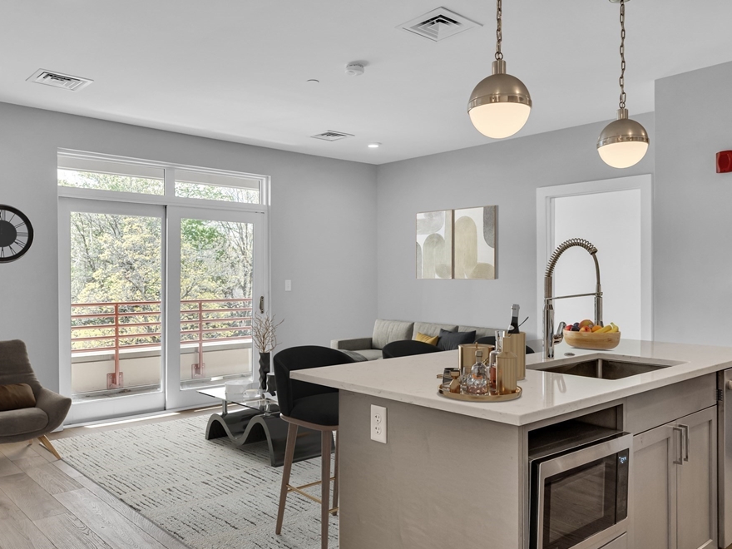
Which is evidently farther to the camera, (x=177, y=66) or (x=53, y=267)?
(x=53, y=267)

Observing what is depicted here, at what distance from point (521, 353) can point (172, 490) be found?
2552mm

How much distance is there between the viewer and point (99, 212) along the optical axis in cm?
545

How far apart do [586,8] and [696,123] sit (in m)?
1.52

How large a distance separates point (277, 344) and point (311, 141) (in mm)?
2213

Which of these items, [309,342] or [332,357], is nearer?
[332,357]

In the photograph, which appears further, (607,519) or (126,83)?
(126,83)

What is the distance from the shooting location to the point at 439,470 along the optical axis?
6.03ft

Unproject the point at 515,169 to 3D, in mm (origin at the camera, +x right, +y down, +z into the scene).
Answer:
(1513, -1066, 5998)

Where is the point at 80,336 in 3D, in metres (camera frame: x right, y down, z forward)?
(-2.55, 0.55, 5.34)

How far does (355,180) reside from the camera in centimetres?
736

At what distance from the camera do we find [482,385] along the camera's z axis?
1.78 metres

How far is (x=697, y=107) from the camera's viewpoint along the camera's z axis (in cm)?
403

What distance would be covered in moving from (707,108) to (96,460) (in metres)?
4.91

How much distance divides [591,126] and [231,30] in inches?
135

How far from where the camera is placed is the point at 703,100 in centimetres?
400

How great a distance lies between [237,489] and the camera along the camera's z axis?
12.1 feet

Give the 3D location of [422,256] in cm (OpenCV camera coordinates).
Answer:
(66, -21, 696)

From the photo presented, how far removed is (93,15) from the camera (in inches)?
126

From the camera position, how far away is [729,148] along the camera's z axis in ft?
12.8

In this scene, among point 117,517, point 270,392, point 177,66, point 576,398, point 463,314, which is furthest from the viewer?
point 463,314

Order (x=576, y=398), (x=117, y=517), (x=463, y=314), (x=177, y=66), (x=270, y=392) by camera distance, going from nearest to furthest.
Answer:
1. (x=576, y=398)
2. (x=117, y=517)
3. (x=177, y=66)
4. (x=270, y=392)
5. (x=463, y=314)

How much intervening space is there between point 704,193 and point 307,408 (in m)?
3.08
